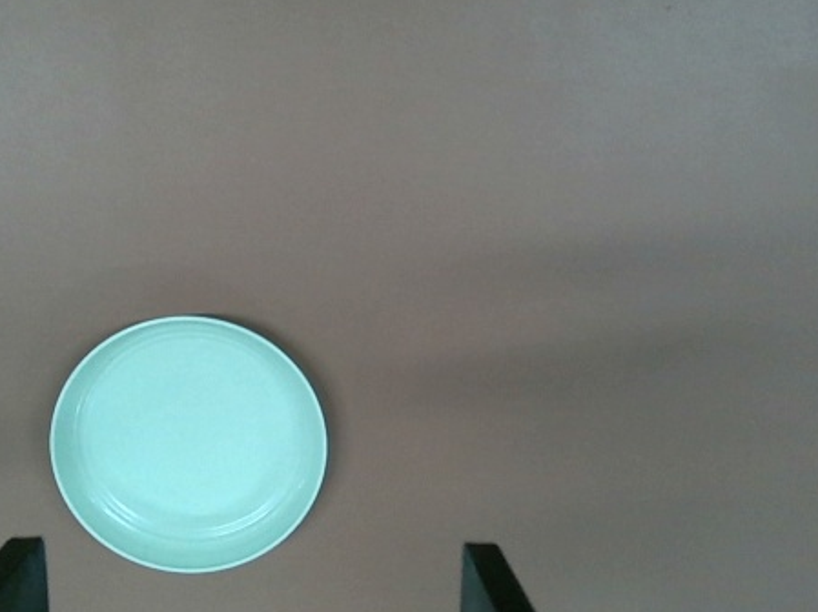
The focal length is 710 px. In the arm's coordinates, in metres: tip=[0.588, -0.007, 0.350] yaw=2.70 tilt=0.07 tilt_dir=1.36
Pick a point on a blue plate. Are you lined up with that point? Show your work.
Blue plate: pixel (186, 425)
Where the gripper would land: (278, 292)
Gap right in the picture ≈ -0.071 m
Gap up in the picture ≈ -0.100 m
Picture right, in the arm's axes = (cos(yaw), sin(yaw)) = (cos(2.70), sin(2.70)) = (-0.904, 0.427)
Picture up, in the arm's axes = (-sin(yaw), cos(yaw)) = (-0.427, -0.904)
Move = gap right × picture right + gap up × picture up = -0.071 × (-0.904, 0.427) + (-0.100) × (-0.427, -0.904) = (0.107, 0.060) m
Goal = tip + move = (0.588, -0.007) + (0.107, 0.060) = (0.695, 0.053) m
Length of the move = √(0.107² + 0.060²) = 0.123 m
Lined up (within 0.02 m)? 0.123 ≥ 0.02, so no
